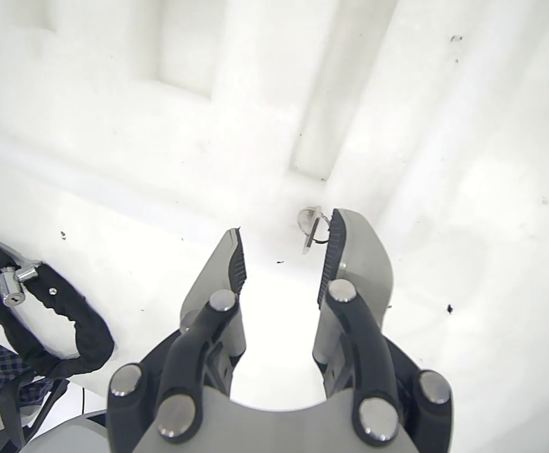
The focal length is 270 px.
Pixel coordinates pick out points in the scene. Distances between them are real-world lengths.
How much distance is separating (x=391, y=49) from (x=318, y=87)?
3.4 centimetres

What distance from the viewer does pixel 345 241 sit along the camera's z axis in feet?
0.33

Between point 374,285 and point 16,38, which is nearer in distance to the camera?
point 374,285

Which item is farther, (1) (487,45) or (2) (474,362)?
(2) (474,362)

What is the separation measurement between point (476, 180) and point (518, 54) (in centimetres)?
6.5

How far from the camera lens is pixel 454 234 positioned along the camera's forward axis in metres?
0.17

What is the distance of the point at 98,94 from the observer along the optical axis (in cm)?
15.3

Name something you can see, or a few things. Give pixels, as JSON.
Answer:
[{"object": "key", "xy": [311, 229]}]

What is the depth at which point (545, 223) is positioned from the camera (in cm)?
14.7

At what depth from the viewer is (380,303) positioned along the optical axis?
9.2 cm

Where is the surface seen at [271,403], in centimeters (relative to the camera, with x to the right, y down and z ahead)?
(-0.6, 20.0, 29.8)

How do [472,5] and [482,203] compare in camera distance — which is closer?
[472,5]

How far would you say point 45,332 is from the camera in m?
0.36

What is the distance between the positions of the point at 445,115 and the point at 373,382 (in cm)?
12.3

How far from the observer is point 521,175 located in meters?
0.14

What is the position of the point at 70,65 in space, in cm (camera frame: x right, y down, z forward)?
(-11.6, -9.1, 15.0)

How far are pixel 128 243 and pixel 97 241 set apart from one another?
36 millimetres

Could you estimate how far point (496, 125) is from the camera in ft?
0.44
